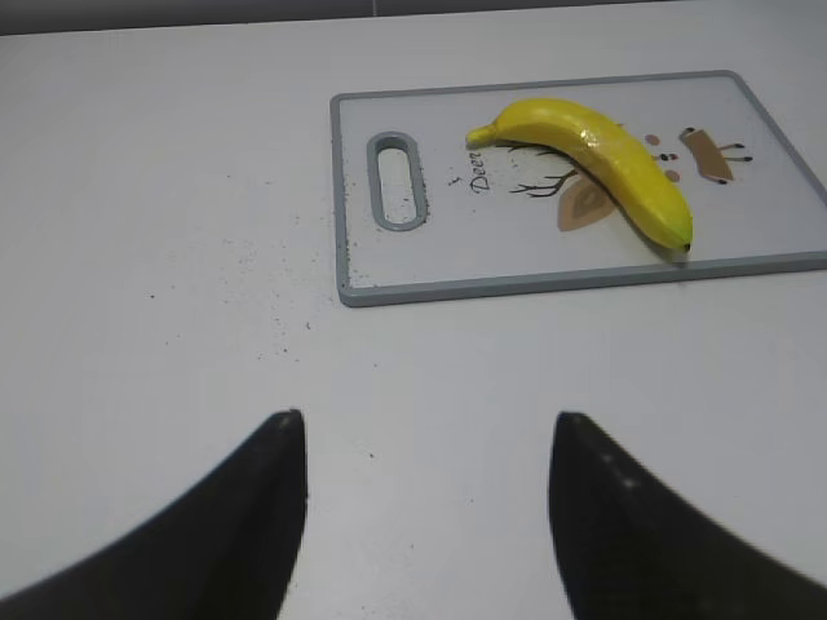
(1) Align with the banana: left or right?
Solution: Right.
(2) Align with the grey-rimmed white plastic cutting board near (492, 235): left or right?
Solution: Right.
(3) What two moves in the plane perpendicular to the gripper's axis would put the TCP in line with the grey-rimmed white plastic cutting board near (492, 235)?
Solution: 0.050 m to the right, then 0.049 m down.
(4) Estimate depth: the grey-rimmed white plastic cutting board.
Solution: 0.456 m.
